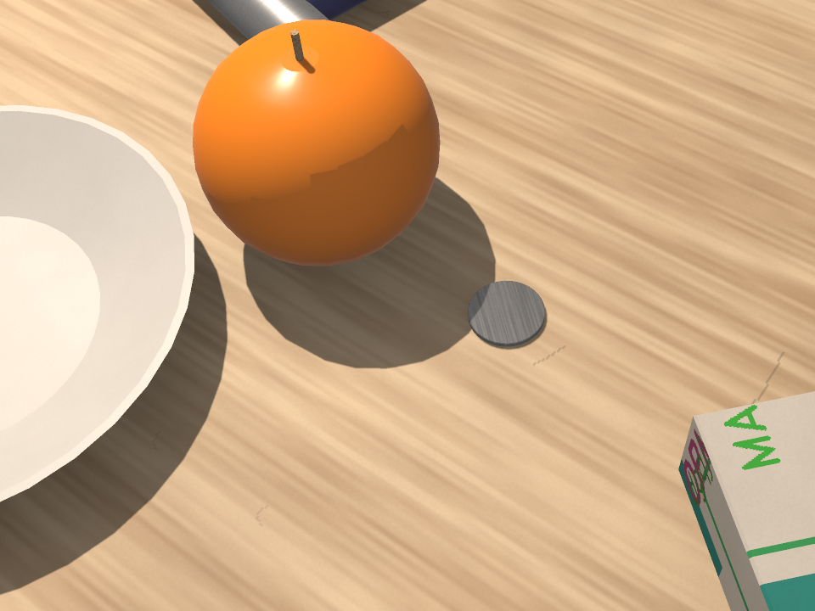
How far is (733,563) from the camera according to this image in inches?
11.32

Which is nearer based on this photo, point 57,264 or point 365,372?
point 365,372

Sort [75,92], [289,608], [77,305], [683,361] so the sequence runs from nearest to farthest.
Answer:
1. [289,608]
2. [683,361]
3. [77,305]
4. [75,92]

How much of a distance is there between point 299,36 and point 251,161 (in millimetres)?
39

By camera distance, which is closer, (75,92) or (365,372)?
(365,372)

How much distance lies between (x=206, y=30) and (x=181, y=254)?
5.43 inches

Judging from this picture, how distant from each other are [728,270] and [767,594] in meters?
0.129

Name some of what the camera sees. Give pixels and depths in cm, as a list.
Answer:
- coin (506, 313): 35.9 cm

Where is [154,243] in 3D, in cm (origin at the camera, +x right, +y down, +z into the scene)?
(-8.5, -2.1, 36.8)

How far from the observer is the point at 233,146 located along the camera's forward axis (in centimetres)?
32.8

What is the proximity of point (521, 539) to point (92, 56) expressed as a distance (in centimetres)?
27.1

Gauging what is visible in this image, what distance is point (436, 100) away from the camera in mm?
421

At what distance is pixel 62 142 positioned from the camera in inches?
15.61

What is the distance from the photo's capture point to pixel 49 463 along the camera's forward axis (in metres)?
0.315

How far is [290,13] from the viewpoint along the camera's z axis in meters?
0.416

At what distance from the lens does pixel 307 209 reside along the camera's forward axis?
12.94 inches

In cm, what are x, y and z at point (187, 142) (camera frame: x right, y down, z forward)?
(-8.4, -6.2, 41.8)

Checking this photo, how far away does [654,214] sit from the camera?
1.248 feet
